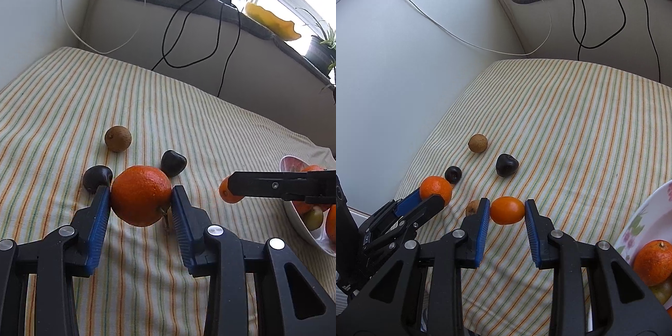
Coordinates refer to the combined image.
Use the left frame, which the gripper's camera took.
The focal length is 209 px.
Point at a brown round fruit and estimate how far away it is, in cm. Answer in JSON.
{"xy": [118, 139], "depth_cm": 19.2}
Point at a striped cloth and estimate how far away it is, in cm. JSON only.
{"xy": [43, 123], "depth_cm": 19.9}
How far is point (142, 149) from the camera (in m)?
0.22
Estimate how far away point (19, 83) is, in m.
0.23
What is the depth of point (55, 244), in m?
0.07
